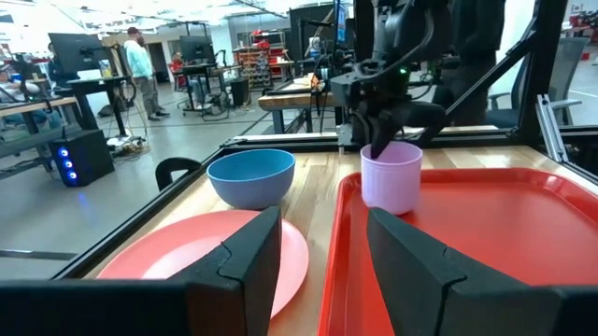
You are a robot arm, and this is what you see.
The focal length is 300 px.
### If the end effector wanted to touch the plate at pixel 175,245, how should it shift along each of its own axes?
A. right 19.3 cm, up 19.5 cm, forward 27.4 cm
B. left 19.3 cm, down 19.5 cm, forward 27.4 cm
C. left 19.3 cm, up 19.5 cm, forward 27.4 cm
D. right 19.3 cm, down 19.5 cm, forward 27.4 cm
B. left 19.3 cm, down 19.5 cm, forward 27.4 cm

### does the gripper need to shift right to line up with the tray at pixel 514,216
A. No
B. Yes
B. Yes

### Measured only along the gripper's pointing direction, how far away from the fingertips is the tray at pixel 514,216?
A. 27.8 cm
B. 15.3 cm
A. 27.8 cm

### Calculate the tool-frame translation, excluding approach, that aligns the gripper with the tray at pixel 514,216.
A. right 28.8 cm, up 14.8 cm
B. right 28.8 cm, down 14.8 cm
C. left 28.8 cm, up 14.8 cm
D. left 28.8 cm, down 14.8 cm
B. right 28.8 cm, down 14.8 cm

